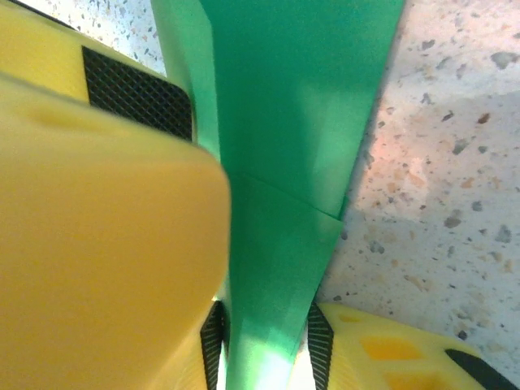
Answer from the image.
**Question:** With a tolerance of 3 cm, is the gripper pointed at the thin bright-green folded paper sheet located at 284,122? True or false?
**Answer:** false

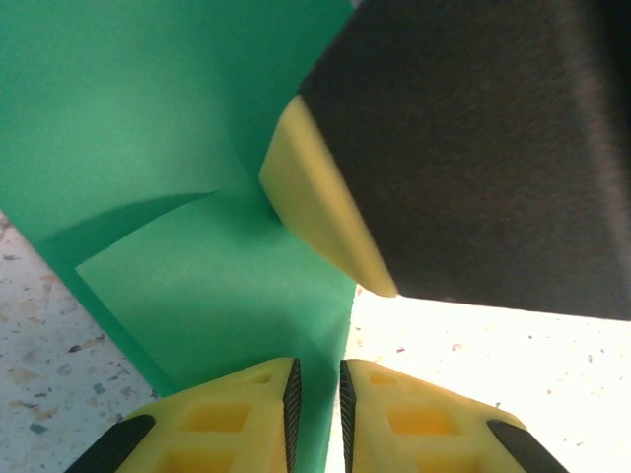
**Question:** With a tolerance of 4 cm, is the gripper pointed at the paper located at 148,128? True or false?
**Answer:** false

